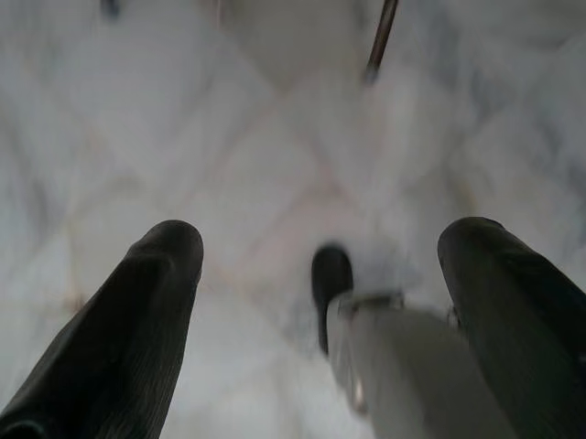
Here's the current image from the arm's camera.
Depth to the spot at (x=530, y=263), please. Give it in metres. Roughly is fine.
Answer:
Roughly 0.07 m from the viewpoint.
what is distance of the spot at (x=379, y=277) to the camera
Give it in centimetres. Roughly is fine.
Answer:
63 cm from the camera.
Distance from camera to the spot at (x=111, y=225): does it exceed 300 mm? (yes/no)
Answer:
Yes.
